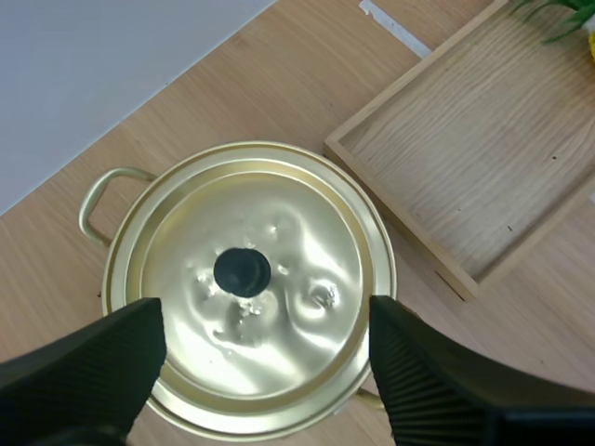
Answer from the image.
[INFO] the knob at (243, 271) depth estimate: 18 cm.
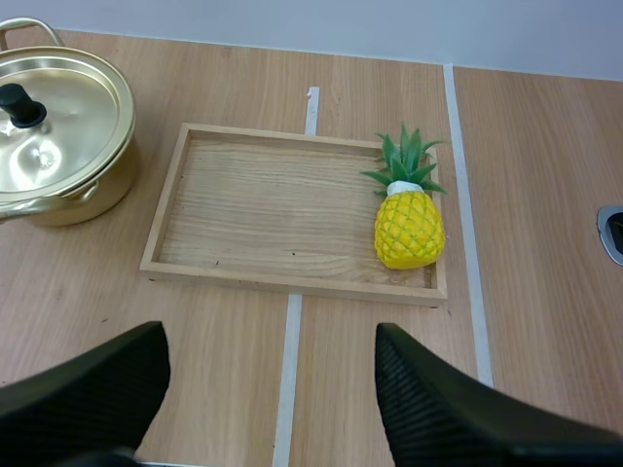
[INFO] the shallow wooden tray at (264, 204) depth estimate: 36 cm.
